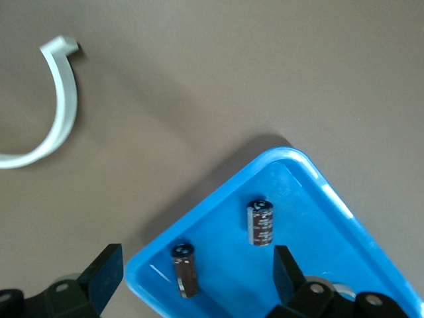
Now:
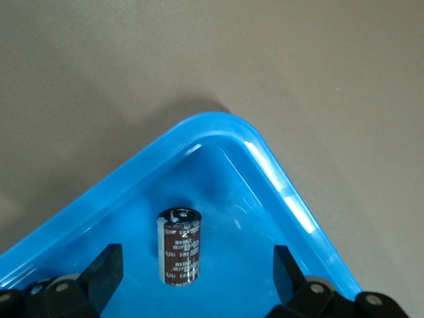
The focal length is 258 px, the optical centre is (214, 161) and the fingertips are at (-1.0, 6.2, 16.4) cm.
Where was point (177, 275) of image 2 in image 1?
[260, 240]
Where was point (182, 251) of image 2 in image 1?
[263, 226]
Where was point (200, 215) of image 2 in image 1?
[272, 204]
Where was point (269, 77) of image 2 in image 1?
[314, 120]
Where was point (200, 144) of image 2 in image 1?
[271, 164]
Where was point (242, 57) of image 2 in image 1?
[295, 110]
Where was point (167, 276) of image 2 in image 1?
[255, 240]
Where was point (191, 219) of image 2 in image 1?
[268, 207]
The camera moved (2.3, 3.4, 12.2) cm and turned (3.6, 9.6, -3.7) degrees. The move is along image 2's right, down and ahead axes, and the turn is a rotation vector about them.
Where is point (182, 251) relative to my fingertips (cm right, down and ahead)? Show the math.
Same point in image 1: (263, 226)
Lens distortion: small
Without the rotation = (263, 226) rotated by (-3.6, -9.6, 3.7) degrees = (215, 244)
Parallax in x = 215 - 182 = 33 px
Pixels from centre = 215 - 214 = 1 px
Depth = (focal length * move right - pixels from centre * move ahead) / parallax = (258 * 2.3 - 1 * 12.2) / 33 = (593.4 - 12.2) / 33 = 581.2 / 33 = 17.6 cm
Right of the camera = (x - centre x) * depth / focal length = (182 - 214) * 17.6 / 258 = -2.2 cm
Down from the camera = (y - centre y) * depth / focal length = (251 - 161) * 17.6 / 258 = 6.1 cm
Offset = (right, down, depth) - fingertips = (-2.2, 6.1, 17.6) - (-1.0, 6.2, 16.4) = (-1.2, -0.1, 1.2) cm
Would the fingertips close on that exact spot? maybe
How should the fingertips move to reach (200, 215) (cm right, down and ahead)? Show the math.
Same point in image 1: (272, 204)
Lens distortion: small
Without the rotation = (272, 204) rotated by (-3.6, -9.6, 3.7) degrees = (225, 222)
Parallax in x = 225 - 200 = 25 px
Pixels from centre = 225 - 214 = 11 px
Depth = (focal length * move right - pixels from centre * move ahead) / parallax = (258 * 2.3 - 11 * 12.2) / 25 = (593.4 - 134.2) / 25 = 459.2 / 25 = 18.4 cm
Right of the camera = (x - centre x) * depth / focal length = (200 - 214) * 18.4 / 258 = -1.0 cm
Down from the camera = (y - centre y) * depth / focal length = (215 - 161) * 18.4 / 258 = 3.9 cm
Offset = (right, down, depth) - fingertips = (-1.0, 3.9, 18.4) - (-1.0, 6.2, 16.4) = (0.0, -2.3, 2.0) cm
Would the fingertips close on that exact spot? no
